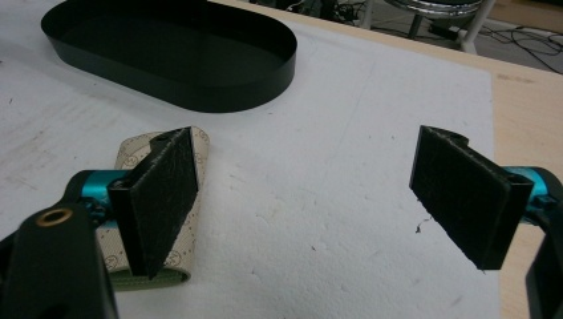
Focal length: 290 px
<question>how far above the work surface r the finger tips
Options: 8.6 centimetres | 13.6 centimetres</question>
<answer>8.6 centimetres</answer>
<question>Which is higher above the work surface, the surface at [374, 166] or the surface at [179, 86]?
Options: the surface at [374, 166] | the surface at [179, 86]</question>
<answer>the surface at [179, 86]</answer>
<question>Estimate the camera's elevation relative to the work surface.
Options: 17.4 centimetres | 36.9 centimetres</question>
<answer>17.4 centimetres</answer>
